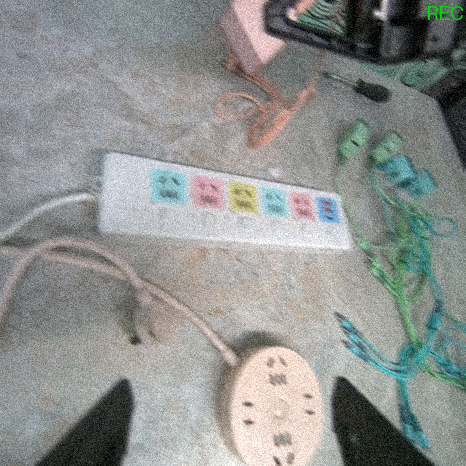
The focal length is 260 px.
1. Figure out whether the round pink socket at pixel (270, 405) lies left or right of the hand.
right
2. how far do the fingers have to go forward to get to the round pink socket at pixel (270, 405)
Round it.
9 cm
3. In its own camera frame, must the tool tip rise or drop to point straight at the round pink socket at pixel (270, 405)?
down
